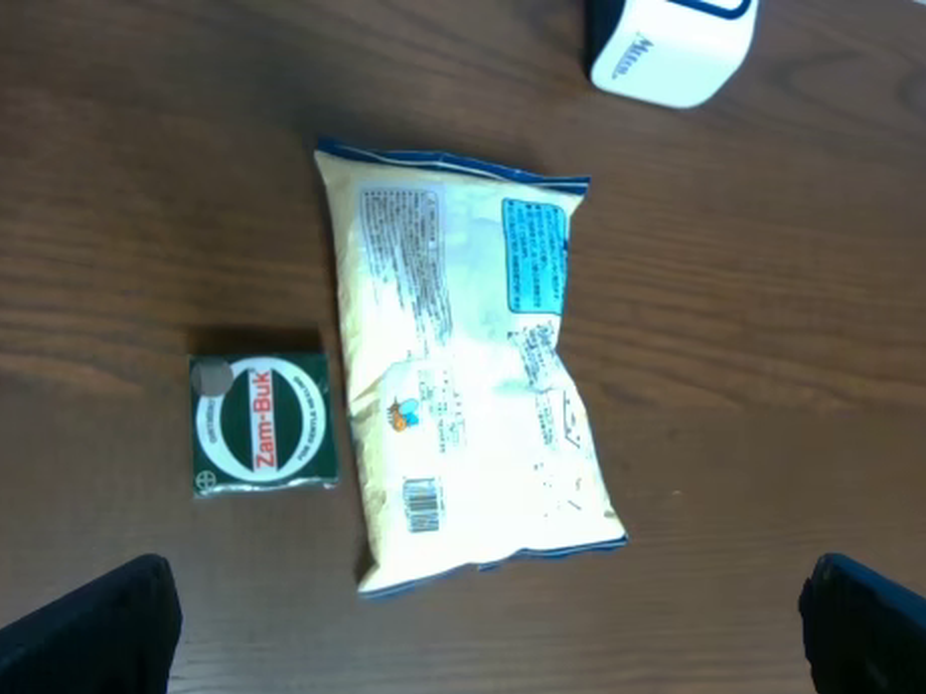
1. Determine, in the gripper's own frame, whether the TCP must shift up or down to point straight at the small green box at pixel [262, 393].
down
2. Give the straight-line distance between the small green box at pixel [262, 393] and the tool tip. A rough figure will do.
around 22 centimetres
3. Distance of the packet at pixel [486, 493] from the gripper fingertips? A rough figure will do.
around 21 centimetres
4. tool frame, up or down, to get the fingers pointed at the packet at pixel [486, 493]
down
